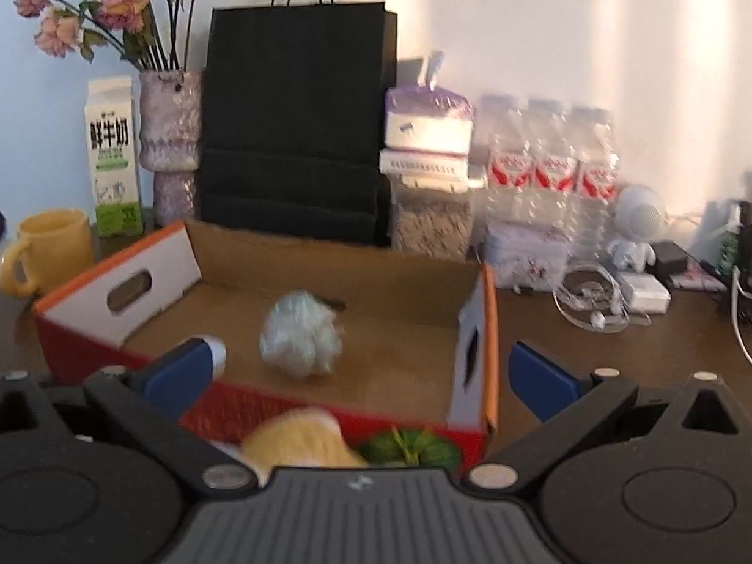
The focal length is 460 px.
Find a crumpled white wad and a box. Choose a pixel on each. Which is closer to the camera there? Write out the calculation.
Crumpled white wad: pixel (299, 339), depth ≈ 33.7 cm
Box: pixel (361, 275), depth ≈ 45.7 cm
Compare the depths: 33.7 < 45.7
Closer: crumpled white wad
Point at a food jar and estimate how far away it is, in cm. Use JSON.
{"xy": [431, 217], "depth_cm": 56.1}
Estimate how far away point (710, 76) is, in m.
0.512
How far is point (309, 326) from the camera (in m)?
0.341
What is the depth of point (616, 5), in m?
0.521
